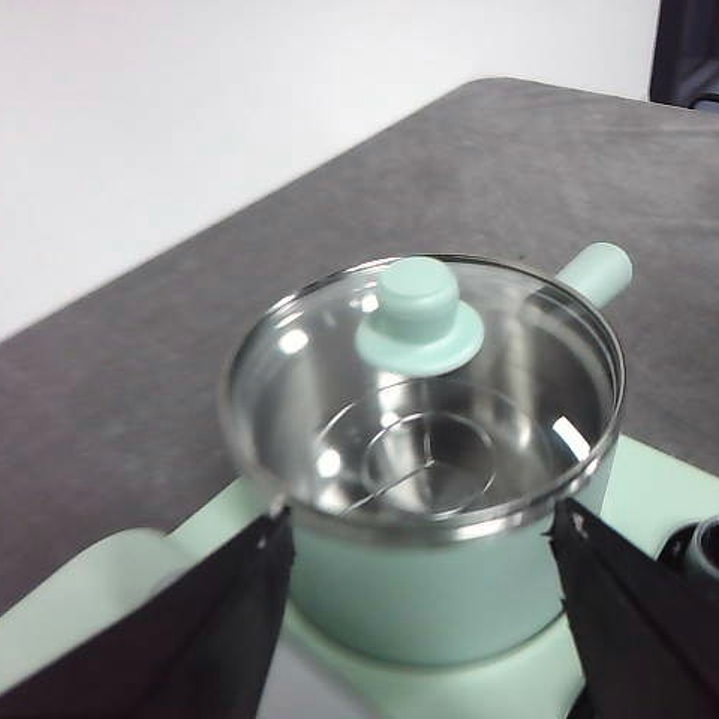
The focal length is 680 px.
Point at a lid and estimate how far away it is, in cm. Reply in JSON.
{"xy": [423, 366], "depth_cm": 24.6}
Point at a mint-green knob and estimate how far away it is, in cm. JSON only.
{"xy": [423, 333], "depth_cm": 24.5}
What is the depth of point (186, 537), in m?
0.306
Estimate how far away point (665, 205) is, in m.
0.636
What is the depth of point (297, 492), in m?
0.235
